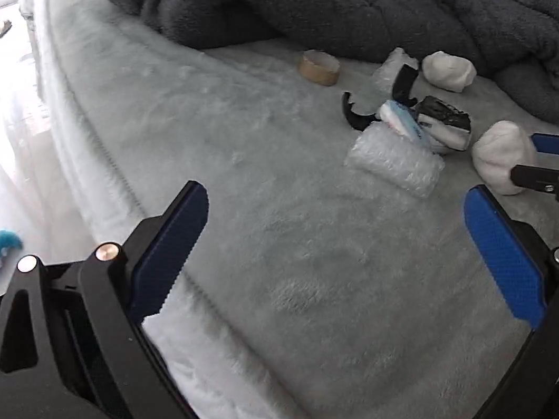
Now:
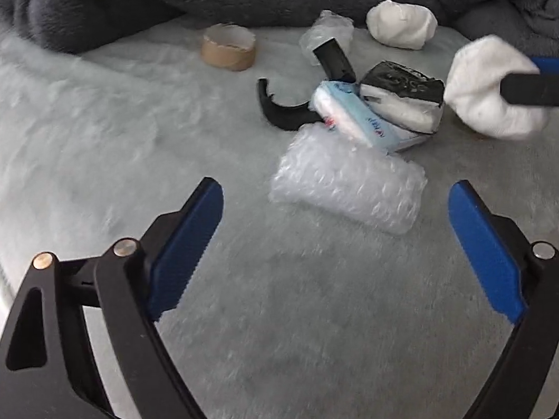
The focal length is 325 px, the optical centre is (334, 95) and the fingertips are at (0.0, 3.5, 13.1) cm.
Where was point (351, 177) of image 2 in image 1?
[398, 154]
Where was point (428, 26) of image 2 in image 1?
[468, 75]
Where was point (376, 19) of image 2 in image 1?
[430, 65]
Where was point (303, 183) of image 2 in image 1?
[369, 154]
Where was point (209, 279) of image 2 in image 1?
[300, 201]
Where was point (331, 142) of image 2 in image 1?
[389, 133]
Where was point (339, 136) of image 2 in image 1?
[394, 131]
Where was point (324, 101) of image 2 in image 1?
[386, 112]
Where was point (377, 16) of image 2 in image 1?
[431, 62]
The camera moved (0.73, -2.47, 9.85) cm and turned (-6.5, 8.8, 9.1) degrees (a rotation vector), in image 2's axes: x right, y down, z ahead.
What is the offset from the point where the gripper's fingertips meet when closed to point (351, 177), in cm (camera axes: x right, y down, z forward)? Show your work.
Same point in image 1: (398, 154)
Lens distortion: small
Corrected for the turn = (398, 154) rotated by (6.5, -8.8, -9.1) degrees = (352, 109)
Parallax in y = 109 - 177 = -68 px
Pixels from centre = 109 - 95 = 14 px
Depth = (focal length · move down - pixels from centre · move ahead) / parallax = (325 · (-2.47) - 14 · 9.85) / (-68) = (-802.75 - 137.9) / (-68) = -940.65 / (-68) = 13.8 cm
Right of the camera = (x - centre x) · depth / focal length = (351 - 334) · 13.8 / 325 = 0.7 cm
Down from the camera = (y - centre y) · depth / focal length = (177 - 95) · 13.8 / 325 = 3.5 cm
Offset = (right, down, depth) - fingertips = (0.7, 3.5, 13.8) - (0.0, 3.5, 13.1) = (0.7, 0.0, 0.7) cm
Is that point where the fingertips would close? maybe
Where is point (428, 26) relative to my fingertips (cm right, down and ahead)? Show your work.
Same point in image 1: (468, 75)
Lens distortion: too large to triangulate
Depth by eye ≈ 30.6 cm
Right of the camera ≈ 9.3 cm
Down from the camera ≈ -6.7 cm
Offset = (right, down, depth) - fingertips = (9.3, -6.7, 30.6) - (0.0, 3.5, 13.1) = (9.3, -10.2, 17.5) cm
Is that point where the fingertips would close? no
